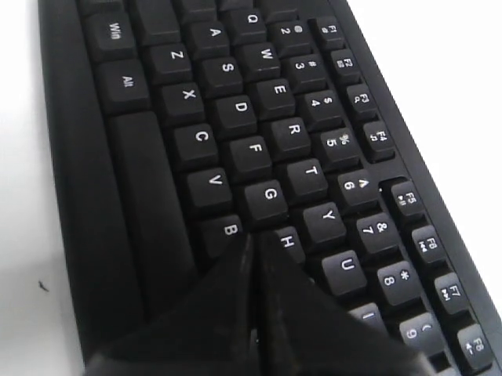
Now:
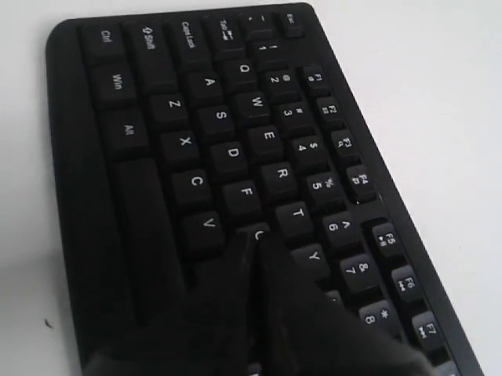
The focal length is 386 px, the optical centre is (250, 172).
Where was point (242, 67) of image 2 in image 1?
[250, 17]
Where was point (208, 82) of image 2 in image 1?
[213, 33]
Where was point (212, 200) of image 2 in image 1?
[219, 156]
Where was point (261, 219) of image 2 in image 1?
[272, 177]
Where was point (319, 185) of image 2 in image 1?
[334, 142]
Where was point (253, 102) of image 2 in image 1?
[262, 54]
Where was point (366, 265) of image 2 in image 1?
[385, 225]
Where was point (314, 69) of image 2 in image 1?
[327, 20]
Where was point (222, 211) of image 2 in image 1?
[229, 170]
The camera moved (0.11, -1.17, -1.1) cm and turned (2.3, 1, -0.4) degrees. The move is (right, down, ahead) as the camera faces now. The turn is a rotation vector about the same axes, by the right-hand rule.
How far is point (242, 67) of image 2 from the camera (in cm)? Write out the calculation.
Match in image 1: (250, 17)
Lens distortion: small
Without the rotation = (250, 17) rotated by (-2.3, -1, 0.4) degrees = (244, 35)
Shift in y = 35 - 67 = -32 px
Pixels from centre = 35 - 172 = -137 px
Depth = (focal length * move down - pixels from centre * move ahead) / shift = (386 * (-1.17) - (-137) * (-1.1)) / (-32) = (-451.62 - 150.7) / (-32) = -602.32 / (-32) = 18.8 cm
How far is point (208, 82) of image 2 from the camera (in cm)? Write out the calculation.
Match in image 1: (213, 33)
Lens distortion: small
Without the rotation = (213, 33) rotated by (-2.3, -1, 0.4) degrees = (208, 50)
Shift in y = 50 - 82 = -32 px
Pixels from centre = 50 - 172 = -122 px
Depth = (focal length * move down - pixels from centre * move ahead) / shift = (386 * (-1.17) - (-122) * (-1.1)) / (-32) = (-451.62 - 134.2) / (-32) = -585.82 / (-32) = 18.3 cm
